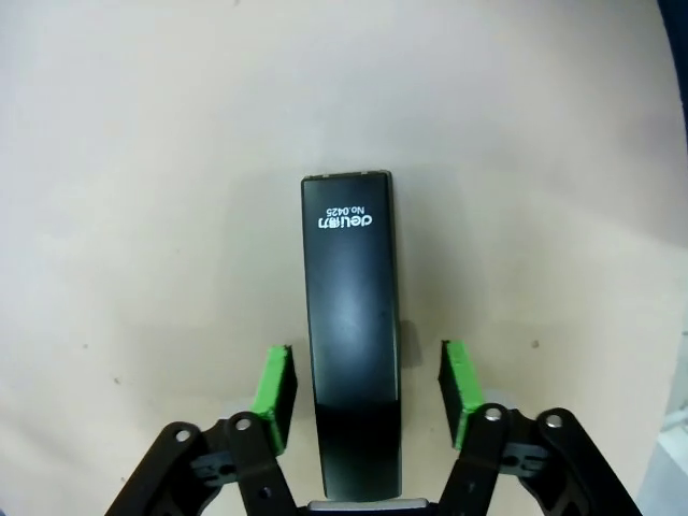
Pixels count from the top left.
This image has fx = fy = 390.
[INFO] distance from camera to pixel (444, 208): 15.2 cm
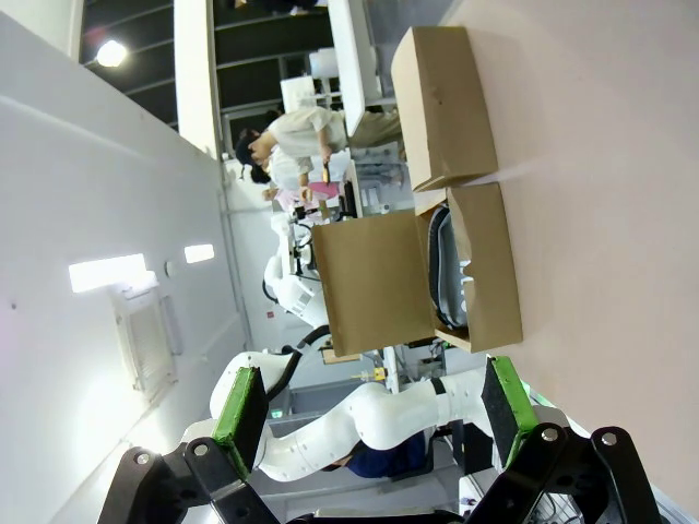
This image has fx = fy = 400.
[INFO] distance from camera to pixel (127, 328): 239.3 cm
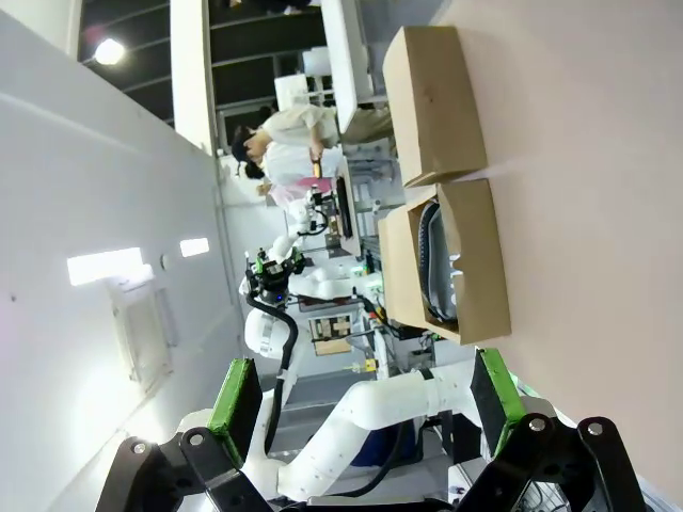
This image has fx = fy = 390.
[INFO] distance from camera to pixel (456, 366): 89.4 cm
